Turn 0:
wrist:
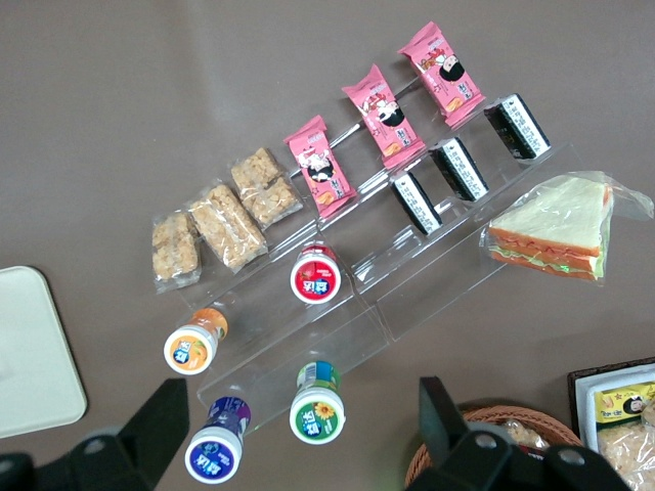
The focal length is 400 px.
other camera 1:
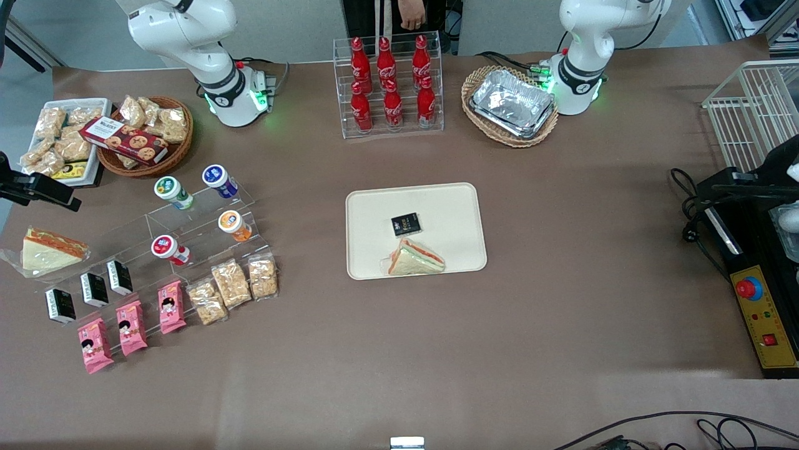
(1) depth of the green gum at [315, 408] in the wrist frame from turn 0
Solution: 393 mm
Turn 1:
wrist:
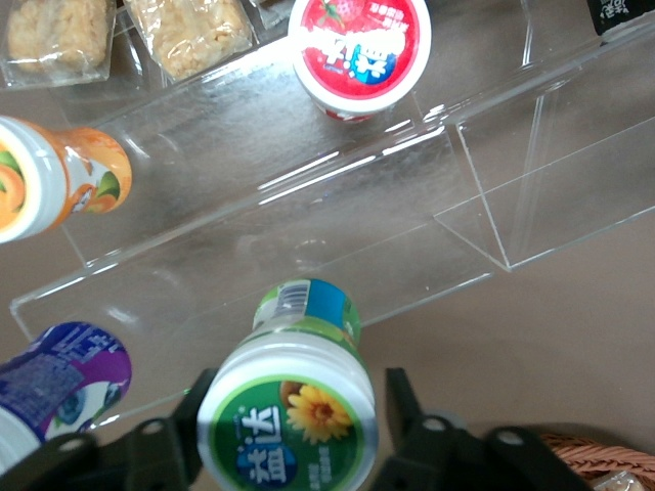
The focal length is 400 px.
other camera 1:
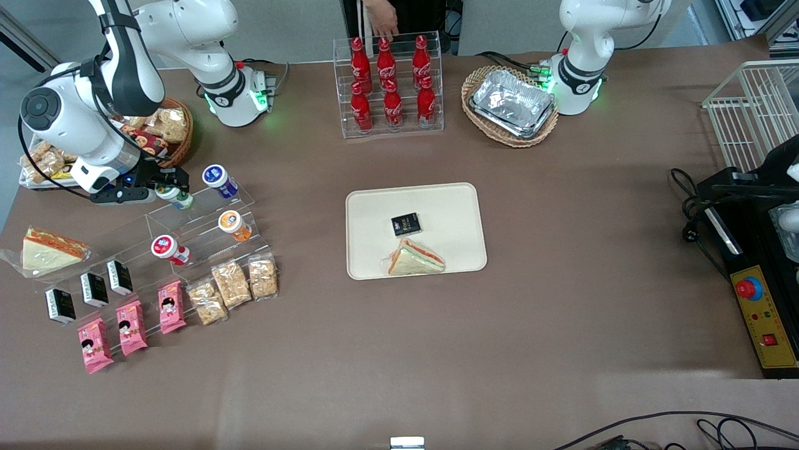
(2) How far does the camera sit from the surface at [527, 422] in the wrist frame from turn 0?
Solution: 604 mm
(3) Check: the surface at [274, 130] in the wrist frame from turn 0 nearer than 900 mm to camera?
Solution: Yes
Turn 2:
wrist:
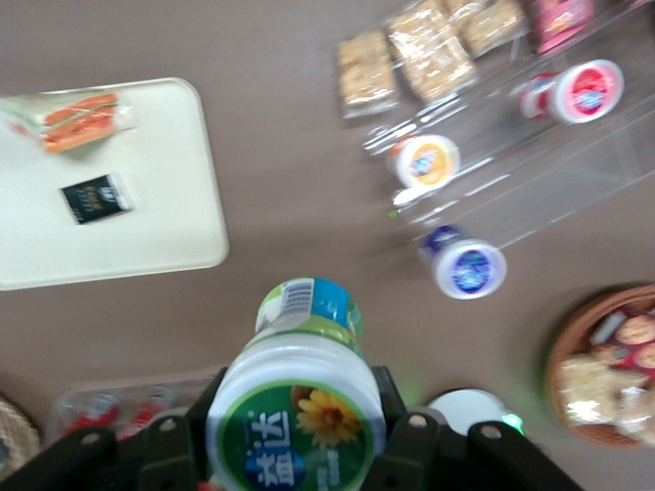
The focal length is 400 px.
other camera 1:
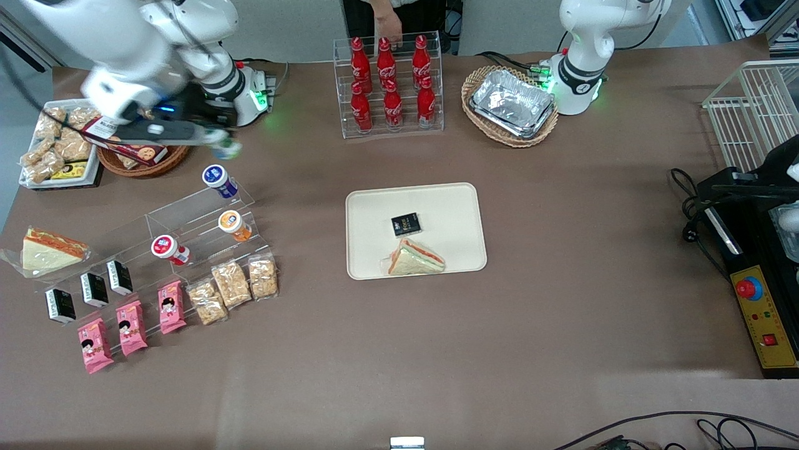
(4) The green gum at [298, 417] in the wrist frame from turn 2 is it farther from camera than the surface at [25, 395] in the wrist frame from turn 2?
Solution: No
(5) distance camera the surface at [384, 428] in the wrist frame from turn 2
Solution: 111 mm
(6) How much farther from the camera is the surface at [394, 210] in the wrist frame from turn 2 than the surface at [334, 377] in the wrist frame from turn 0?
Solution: 127 mm
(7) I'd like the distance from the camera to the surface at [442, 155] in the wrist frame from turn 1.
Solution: 320 mm
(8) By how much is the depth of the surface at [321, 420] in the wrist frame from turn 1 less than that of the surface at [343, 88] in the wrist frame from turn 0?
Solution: 403 mm
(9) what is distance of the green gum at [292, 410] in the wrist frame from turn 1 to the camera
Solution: 113 mm
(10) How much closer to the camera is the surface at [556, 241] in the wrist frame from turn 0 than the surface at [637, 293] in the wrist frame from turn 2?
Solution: 213 mm
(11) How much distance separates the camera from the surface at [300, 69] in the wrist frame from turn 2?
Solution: 520 mm
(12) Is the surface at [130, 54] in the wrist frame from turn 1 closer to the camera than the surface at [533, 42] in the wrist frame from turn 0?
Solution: Yes
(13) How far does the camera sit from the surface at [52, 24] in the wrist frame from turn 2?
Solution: 500 mm
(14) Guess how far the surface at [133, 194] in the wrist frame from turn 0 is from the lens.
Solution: 585 mm
